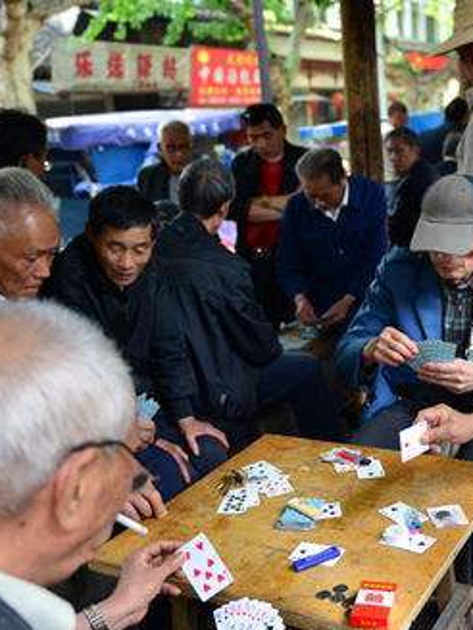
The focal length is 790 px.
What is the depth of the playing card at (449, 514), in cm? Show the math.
Edges: (428, 518), (466, 514)
Physical size ~ 10.2 cm
Apparent size = sqrt((466 - 428)**2 + (518 - 514)**2) = 38 px
Distance from the camera = focal length * physical size / apparent size = 790 * 10.2 / 38 = 212.1 cm
